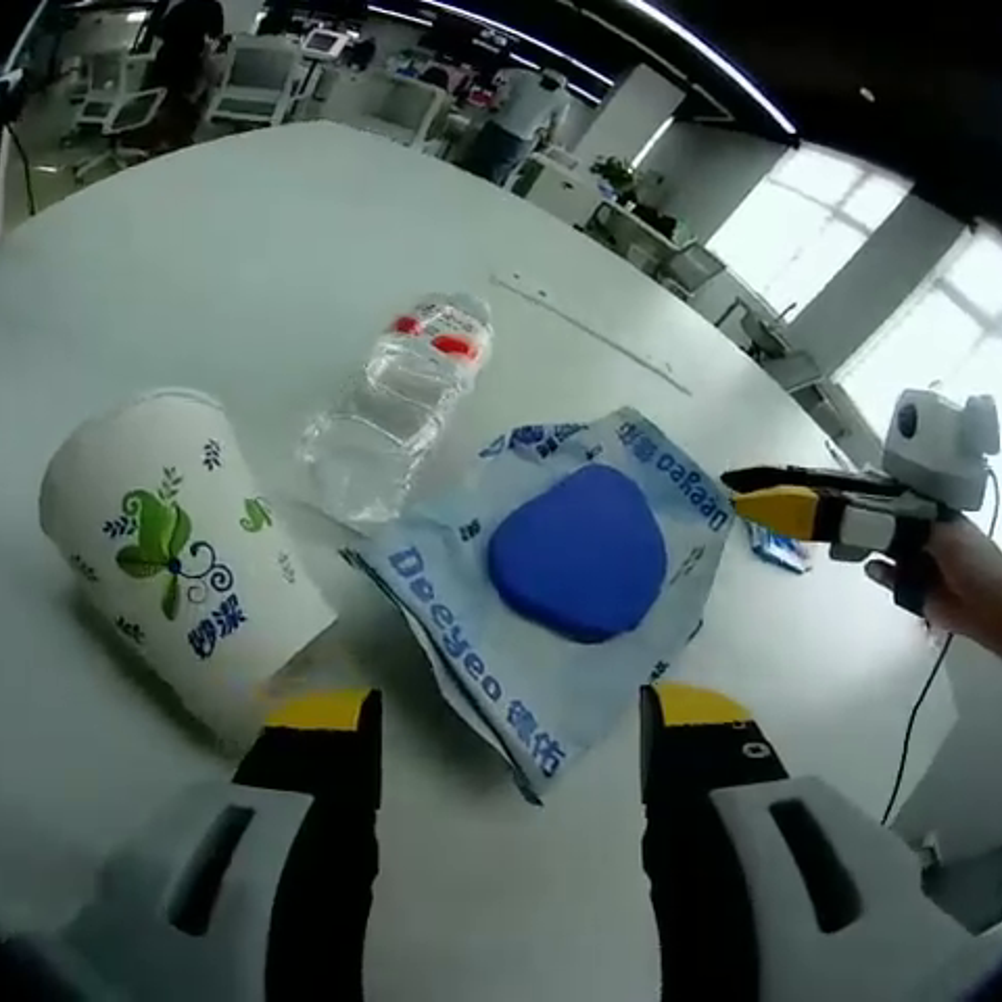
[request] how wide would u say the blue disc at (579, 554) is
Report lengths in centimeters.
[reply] 7.2 centimeters
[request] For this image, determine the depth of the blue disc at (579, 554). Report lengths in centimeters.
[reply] 18.7 centimeters
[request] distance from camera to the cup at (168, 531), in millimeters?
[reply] 80 millimeters
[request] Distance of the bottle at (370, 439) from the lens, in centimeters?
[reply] 15.2 centimeters
